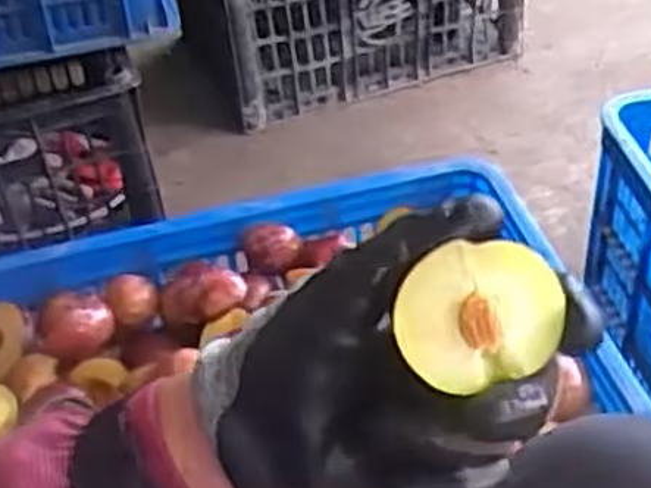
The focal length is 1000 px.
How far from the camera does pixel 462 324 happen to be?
31.4 cm

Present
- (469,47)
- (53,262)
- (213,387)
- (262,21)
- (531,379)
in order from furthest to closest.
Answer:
(469,47) > (262,21) > (53,262) > (213,387) > (531,379)

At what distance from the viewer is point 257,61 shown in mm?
1409

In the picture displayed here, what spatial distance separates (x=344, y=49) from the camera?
1.467m

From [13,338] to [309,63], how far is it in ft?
2.527

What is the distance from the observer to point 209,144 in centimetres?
149.3

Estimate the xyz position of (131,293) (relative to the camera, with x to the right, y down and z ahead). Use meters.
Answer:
(-0.161, 0.041, 0.835)

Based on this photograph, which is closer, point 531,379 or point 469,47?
point 531,379

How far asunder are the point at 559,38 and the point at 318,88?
0.382m

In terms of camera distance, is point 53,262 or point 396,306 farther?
point 53,262

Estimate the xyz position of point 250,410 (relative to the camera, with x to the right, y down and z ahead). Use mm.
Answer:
(-25, 56, 339)

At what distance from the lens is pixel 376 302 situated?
1.064ft

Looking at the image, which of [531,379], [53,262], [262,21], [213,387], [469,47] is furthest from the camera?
[469,47]

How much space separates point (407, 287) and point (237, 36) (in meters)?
1.066

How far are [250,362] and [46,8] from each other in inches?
31.56

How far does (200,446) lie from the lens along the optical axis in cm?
35.8

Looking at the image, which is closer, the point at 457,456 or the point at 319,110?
the point at 457,456

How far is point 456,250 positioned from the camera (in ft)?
1.038

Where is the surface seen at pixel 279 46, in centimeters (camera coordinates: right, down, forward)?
(-6.5, -28.5, 142.9)

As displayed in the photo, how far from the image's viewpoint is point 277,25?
1402 millimetres

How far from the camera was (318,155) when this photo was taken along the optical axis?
1.536 metres

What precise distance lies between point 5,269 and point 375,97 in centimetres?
81.4
